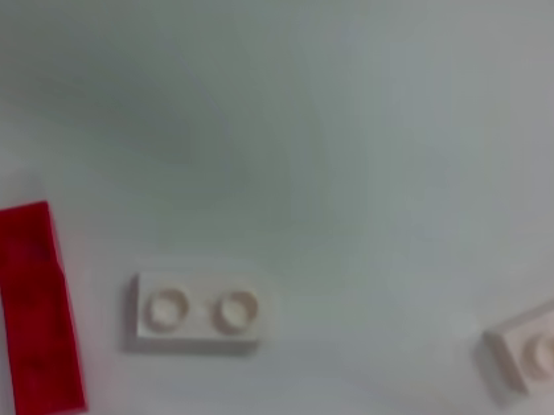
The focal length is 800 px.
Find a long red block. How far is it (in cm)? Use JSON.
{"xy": [33, 311], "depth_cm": 18.6}
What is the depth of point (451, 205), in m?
0.20
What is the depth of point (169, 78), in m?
0.20
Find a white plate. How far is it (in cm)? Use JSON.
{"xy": [197, 313], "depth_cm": 18.3}
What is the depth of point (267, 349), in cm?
19.2
